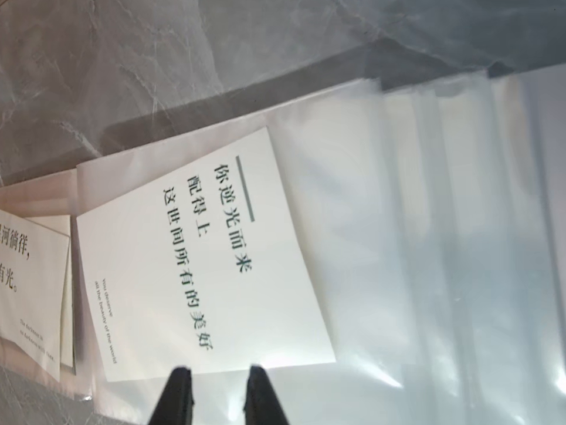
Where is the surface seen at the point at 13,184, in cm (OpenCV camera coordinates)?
(-23.3, -2.1, 30.6)

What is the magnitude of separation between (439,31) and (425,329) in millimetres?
102

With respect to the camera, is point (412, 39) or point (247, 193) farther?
point (247, 193)

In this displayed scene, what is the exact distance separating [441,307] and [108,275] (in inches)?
6.85

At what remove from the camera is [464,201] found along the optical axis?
5.84 inches

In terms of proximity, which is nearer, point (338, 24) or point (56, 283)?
point (338, 24)

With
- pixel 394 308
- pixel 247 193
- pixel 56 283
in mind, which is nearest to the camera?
pixel 394 308

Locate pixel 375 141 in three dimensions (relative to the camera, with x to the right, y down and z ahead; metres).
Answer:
(0.033, -0.026, 0.155)

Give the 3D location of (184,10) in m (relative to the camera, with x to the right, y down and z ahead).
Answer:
(-0.058, -0.110, 0.213)

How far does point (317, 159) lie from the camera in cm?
16.5

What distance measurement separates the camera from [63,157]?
28.5 cm

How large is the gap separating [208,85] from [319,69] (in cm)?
6.6

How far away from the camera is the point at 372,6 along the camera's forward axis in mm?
164

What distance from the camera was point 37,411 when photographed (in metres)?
0.325

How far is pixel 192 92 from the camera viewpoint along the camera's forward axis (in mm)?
215

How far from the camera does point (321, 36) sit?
17.6 cm

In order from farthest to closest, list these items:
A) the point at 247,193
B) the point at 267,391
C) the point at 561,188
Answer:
1. the point at 247,193
2. the point at 561,188
3. the point at 267,391

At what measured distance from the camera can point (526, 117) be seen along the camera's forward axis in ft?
0.460

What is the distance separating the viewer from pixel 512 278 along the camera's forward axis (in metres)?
0.147

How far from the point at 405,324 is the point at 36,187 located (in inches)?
10.76

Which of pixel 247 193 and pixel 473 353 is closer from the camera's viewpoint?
pixel 473 353

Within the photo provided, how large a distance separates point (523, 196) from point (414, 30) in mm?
68
